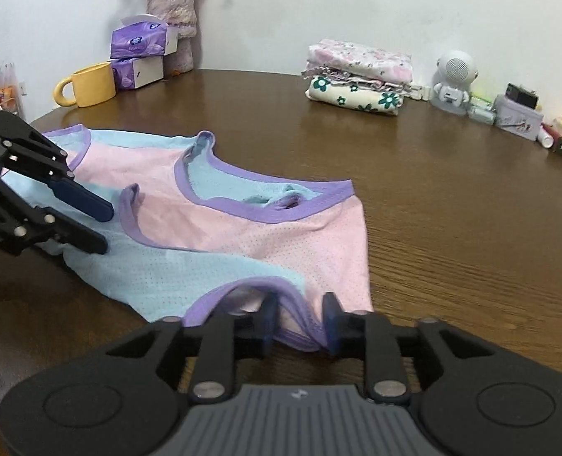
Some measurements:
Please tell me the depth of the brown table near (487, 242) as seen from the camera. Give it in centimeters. 22.4 cm.
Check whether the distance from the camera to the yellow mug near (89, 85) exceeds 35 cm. Yes.
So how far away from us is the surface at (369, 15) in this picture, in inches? 21.1 in.
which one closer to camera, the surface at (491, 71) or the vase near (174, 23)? The surface at (491, 71).
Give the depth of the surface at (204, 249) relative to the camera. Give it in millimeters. 204 mm.
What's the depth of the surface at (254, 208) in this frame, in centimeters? 23.4 cm.
